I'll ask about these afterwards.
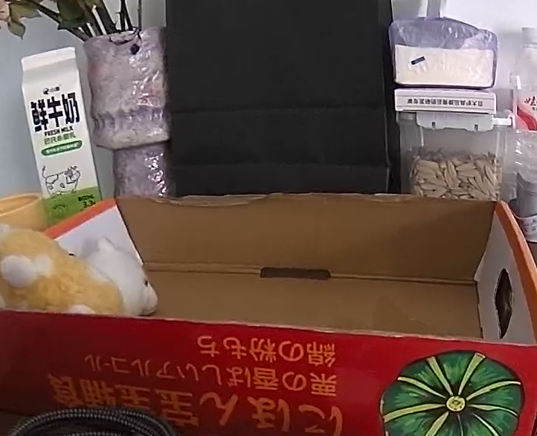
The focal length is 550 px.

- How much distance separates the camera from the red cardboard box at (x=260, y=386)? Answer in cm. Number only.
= 22.8
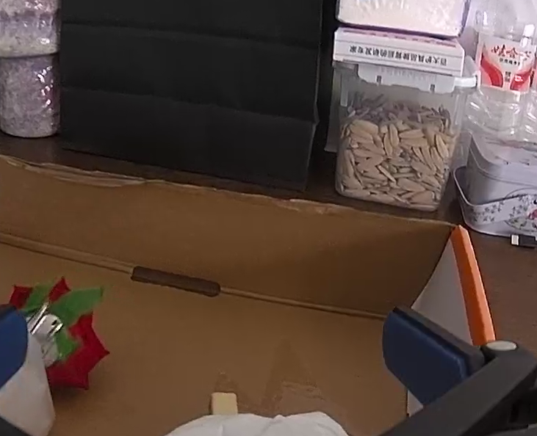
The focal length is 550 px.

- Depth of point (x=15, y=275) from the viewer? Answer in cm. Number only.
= 33.3
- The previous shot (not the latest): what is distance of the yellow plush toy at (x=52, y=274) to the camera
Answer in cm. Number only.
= 31.3
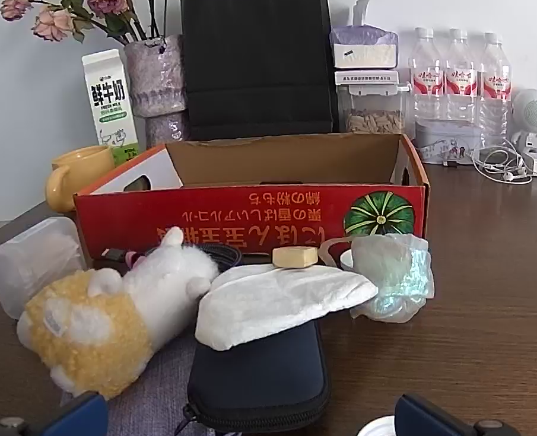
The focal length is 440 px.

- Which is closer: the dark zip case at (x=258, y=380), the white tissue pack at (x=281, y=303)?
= dark zip case
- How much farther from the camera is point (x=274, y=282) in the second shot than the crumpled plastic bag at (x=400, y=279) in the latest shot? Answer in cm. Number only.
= 6.8
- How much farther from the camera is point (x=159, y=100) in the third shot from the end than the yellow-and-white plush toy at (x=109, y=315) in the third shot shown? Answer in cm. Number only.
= 48.5
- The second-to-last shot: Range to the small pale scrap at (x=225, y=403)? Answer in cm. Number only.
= 23.2
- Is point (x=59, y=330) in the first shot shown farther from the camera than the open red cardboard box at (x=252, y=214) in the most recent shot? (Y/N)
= N
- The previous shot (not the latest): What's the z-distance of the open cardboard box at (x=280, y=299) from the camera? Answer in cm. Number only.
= 33.7
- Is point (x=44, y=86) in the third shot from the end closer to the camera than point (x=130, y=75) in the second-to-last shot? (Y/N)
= N
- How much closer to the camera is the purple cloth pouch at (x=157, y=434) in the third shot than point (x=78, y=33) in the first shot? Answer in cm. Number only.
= 46.8
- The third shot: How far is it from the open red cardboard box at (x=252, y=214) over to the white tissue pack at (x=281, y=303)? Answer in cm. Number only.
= 15.1
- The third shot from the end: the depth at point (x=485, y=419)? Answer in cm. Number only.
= 20.2
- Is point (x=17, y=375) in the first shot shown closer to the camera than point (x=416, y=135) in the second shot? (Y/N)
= Y
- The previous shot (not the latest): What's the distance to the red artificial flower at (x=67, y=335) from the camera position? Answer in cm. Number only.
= 24.4
